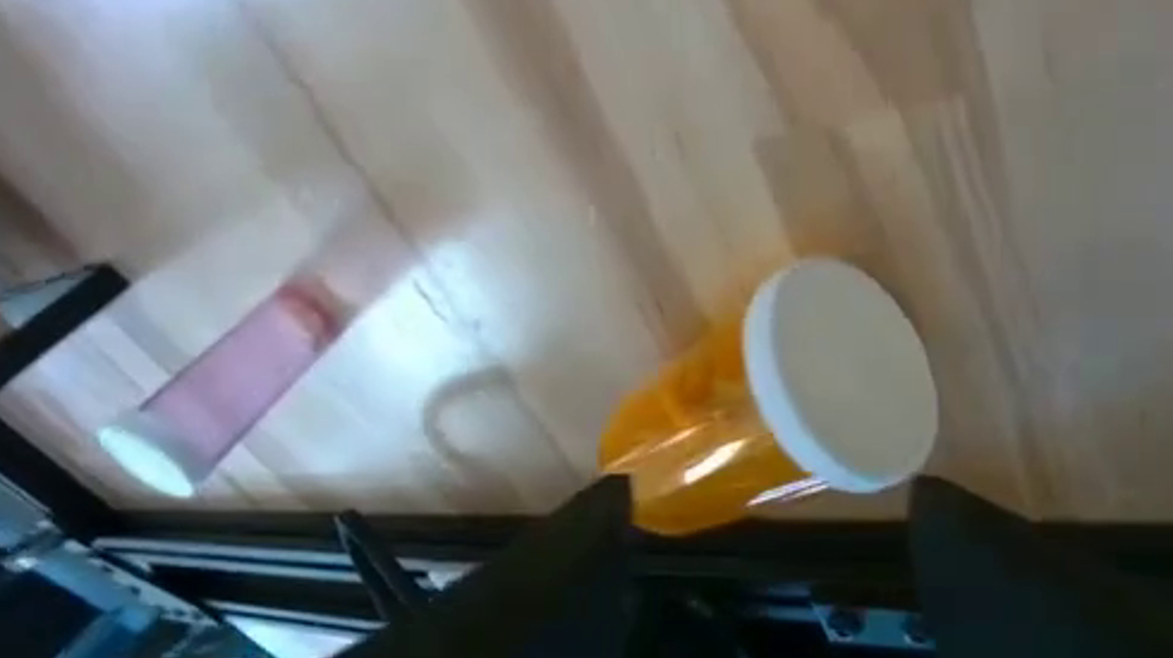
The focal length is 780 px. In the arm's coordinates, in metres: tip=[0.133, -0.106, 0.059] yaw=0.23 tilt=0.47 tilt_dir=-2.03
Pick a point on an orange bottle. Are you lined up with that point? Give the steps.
Orange bottle: at (783, 415)
Where the gripper would land: (851, 271)
Offset right in the picture: about -0.004 m
Offset up in the picture: about -0.010 m
Picture right, in the arm's axes = (cos(yaw), sin(yaw)) = (cos(0.23), sin(0.23)) = (0.974, 0.228)
Picture up, in the arm's axes = (-sin(yaw), cos(yaw)) = (-0.228, 0.974)
Move = offset right * picture right + offset up * picture up = -0.004 * (0.974, 0.228) + (-0.010) * (-0.228, 0.974) = (-0.002, -0.011) m
New position = tip + move = (0.133, -0.106) + (-0.002, -0.011) = (0.131, -0.117) m
Length of the move = sqrt((-0.002)^2 + (-0.011)^2) = 0.011 m
Lined up (within 0.02 m)? 0.011 < 0.02, so yes
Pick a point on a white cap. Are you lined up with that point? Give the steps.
White cap: at (836, 364)
Where the gripper would land: (851, 271)
Offset right in the picture: about 0.002 m
Offset up in the picture: about -0.011 m
Picture right, in the arm's axes = (cos(yaw), sin(yaw)) = (cos(0.23), sin(0.23)) = (0.974, 0.228)
Picture up, in the arm's axes = (-sin(yaw), cos(yaw)) = (-0.228, 0.974)
Move = offset right * picture right + offset up * picture up = 0.002 * (0.974, 0.228) + (-0.011) * (-0.228, 0.974) = (0.004, -0.010) m
New position = tip + move = (0.133, -0.106) + (0.004, -0.010) = (0.137, -0.116) m
Length of the move = sqrt(0.004^2 + (-0.010)^2) = 0.011 m
Lined up (within 0.02 m)? 0.011 < 0.02, so yes
